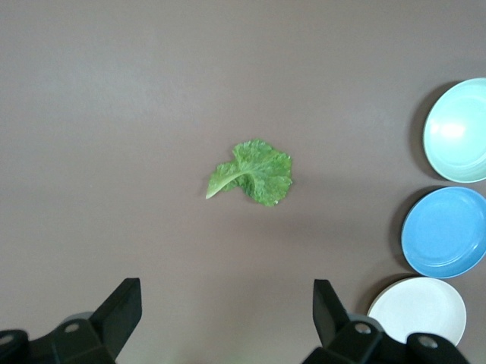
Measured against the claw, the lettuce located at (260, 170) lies right.
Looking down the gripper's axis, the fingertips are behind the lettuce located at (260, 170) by 0.397 m.
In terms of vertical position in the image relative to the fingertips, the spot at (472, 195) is further up.
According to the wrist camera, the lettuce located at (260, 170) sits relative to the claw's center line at 0.056 m up.
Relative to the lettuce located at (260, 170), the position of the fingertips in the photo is lower.
